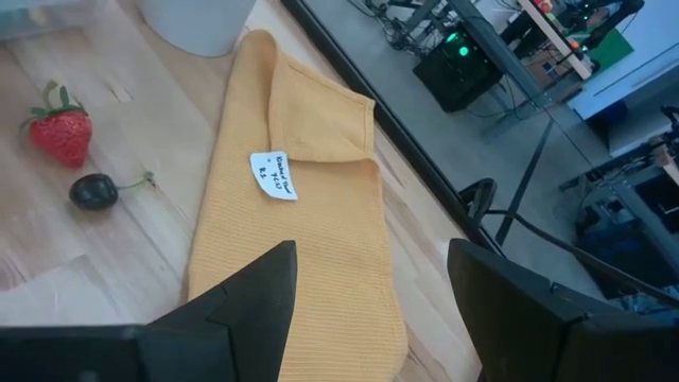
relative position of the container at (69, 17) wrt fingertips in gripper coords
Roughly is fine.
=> left by 224 mm, up by 90 mm, forward by 203 mm
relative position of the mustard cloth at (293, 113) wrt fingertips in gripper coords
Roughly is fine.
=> left by 60 mm, up by 7 mm, forward by 263 mm
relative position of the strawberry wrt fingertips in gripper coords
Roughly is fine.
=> left by 184 mm, up by 20 mm, forward by 115 mm
